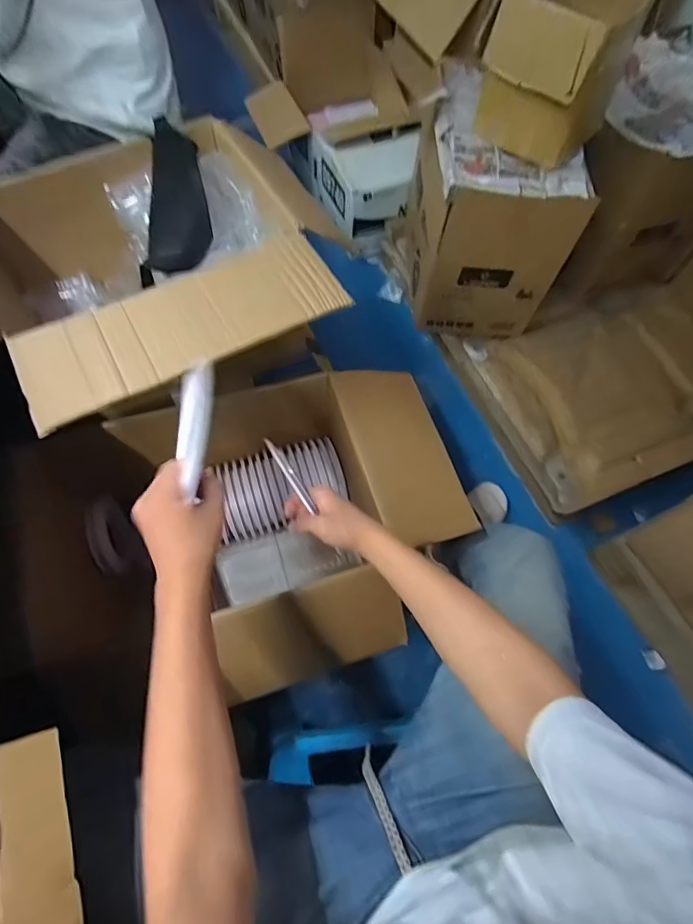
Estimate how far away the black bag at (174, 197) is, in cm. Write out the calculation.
Endpoints: (177, 127), (169, 277)
Real size ~ 28.3 cm
Apparent size = sqrt((177 - 169)**2 + (277 - 127)**2) = 150 px
Focal length ~ 450 px
Depth = focal length * real size / apparent size = 450 * 28.3 / 150 = 84.9 cm
